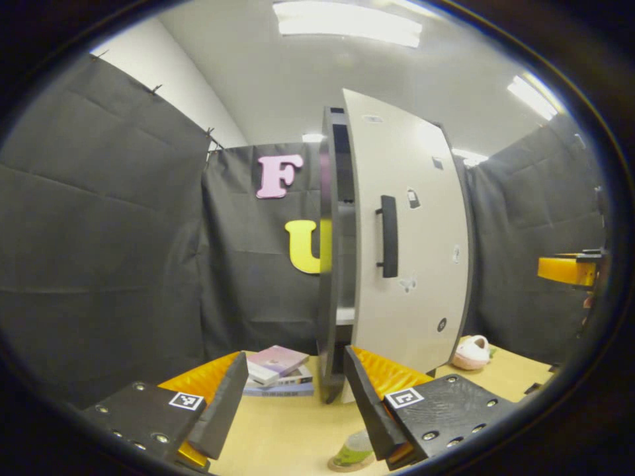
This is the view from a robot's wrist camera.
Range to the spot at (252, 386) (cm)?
It's about 49 cm away.
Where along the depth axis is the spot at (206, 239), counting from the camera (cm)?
I'd say 110 cm.
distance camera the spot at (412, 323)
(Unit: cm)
It's roughly 37 cm from the lens.
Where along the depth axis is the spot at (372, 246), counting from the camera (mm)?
Somewhere near 345 mm.
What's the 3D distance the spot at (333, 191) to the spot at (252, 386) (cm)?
Straight line: 70 cm.
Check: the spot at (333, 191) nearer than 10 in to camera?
Nope.
